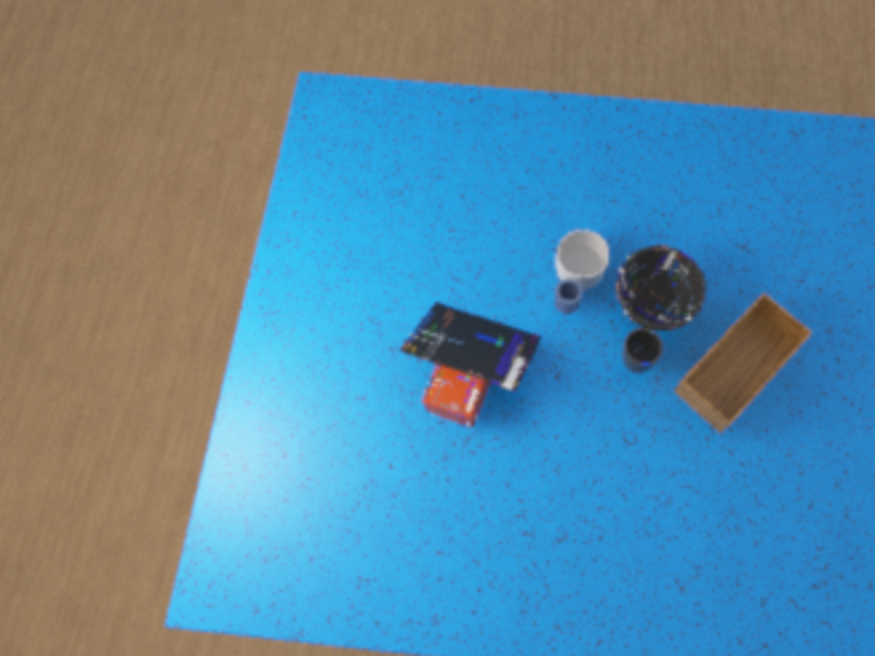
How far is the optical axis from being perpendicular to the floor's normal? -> 71 deg.
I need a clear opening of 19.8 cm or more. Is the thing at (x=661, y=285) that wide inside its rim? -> No.
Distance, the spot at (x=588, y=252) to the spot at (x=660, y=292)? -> 12.1 cm.
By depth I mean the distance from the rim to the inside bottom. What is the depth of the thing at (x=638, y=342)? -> 5.3 cm.
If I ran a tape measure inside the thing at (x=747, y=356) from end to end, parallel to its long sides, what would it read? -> 17.0 cm.
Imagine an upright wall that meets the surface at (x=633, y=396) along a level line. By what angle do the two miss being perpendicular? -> 0 deg.
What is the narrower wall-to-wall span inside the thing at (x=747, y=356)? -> 7.7 cm.
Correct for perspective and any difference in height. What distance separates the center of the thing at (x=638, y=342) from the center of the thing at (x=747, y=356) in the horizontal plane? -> 13.9 cm.
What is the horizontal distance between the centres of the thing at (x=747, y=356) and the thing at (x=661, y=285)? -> 14.8 cm.
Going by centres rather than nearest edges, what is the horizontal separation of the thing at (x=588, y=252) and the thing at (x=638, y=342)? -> 15.9 cm.
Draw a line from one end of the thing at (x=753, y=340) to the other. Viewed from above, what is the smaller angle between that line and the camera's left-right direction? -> 43 deg.
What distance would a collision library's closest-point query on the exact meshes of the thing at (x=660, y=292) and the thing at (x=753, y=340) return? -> 4.5 cm.
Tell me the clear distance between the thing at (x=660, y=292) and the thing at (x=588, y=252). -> 2.1 cm.
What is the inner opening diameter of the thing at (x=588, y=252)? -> 7.0 cm.
